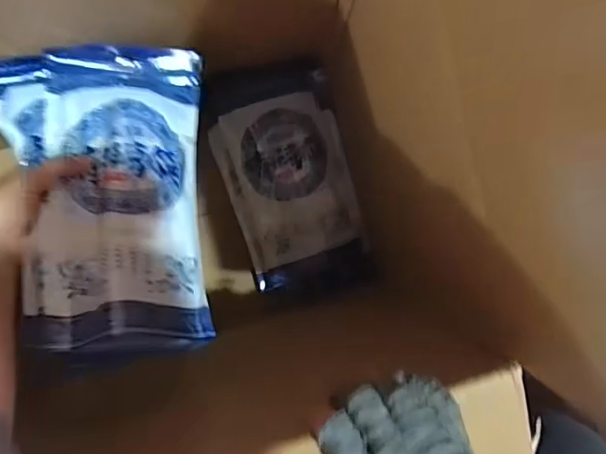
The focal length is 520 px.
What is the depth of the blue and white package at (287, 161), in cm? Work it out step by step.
Edge pixels: (258, 65), (316, 289)
Physical size ≈ 34.0 cm
Size in pixels = √((316 - 258)² + (289 - 65)²) = 231 px
Depth = focal length · physical size / size in pixels = 520 · 34.0 / 231 = 76.5 cm
